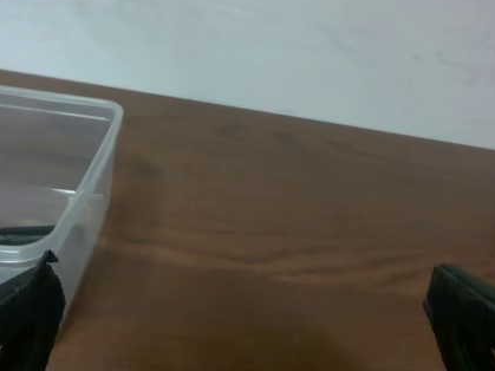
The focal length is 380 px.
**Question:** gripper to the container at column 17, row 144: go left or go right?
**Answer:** From the hand's current position, the container at column 17, row 144 is to the left.

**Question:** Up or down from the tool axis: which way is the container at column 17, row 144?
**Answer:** In the gripper's own frame, pointing straight at the container at column 17, row 144 requires the gripper to move down.

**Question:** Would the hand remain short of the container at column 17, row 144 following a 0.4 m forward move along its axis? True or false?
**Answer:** false

